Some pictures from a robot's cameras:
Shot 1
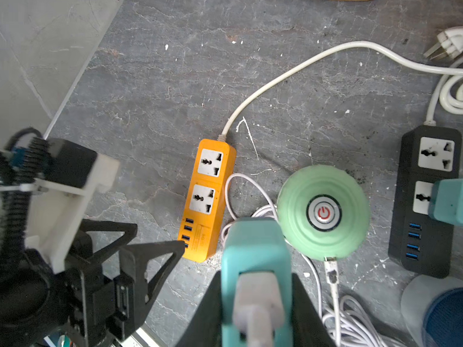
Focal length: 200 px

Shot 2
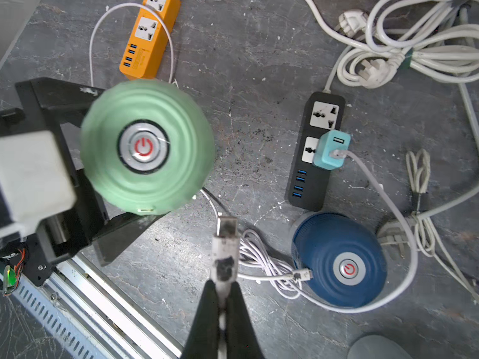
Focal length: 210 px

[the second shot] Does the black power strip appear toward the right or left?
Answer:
right
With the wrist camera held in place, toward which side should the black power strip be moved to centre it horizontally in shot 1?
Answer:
left
